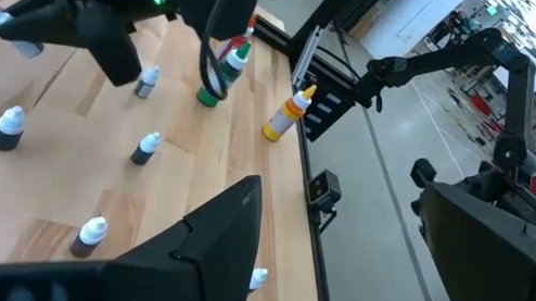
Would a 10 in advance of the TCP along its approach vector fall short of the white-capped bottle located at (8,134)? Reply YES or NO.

NO

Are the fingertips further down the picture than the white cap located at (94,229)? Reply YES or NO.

NO

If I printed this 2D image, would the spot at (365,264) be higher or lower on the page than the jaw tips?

lower

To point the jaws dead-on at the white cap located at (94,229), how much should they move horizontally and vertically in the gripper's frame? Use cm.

left by 18.5 / down by 11.3

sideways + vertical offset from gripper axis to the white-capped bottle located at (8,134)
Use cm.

left by 26.8 / down by 4.6

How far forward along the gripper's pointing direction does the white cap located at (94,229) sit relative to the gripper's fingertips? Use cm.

13.8

